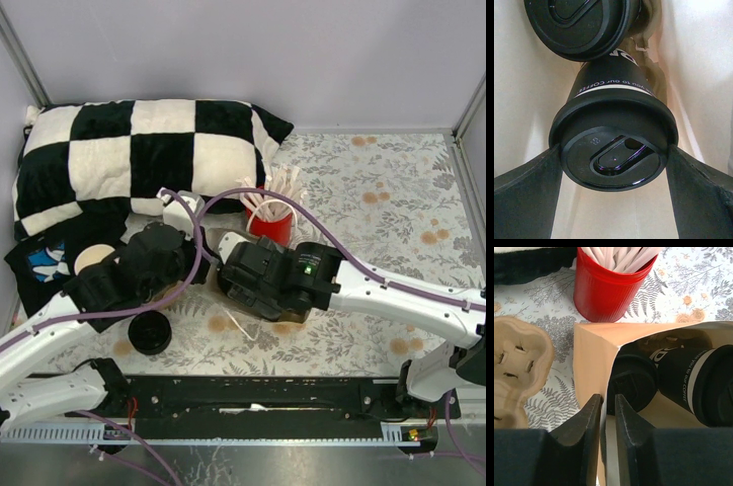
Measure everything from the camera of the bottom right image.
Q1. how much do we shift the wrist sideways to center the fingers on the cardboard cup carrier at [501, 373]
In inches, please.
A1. 6.4 in to the left

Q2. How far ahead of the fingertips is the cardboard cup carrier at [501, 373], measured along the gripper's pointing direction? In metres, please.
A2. About 0.115 m

